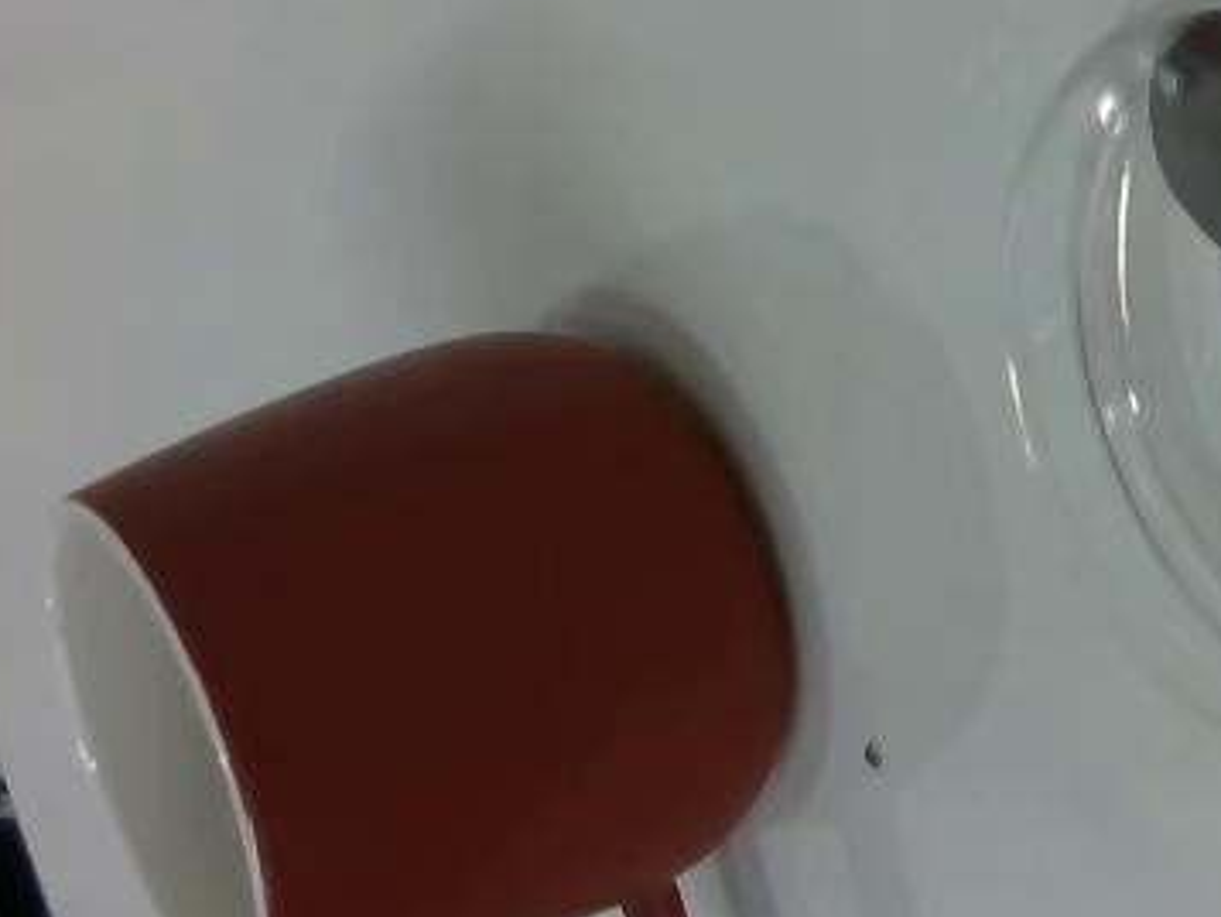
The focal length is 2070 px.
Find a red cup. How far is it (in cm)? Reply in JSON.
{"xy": [497, 525], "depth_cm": 28.4}
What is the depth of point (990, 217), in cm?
24.8
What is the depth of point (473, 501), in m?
0.285
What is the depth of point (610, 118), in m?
0.312
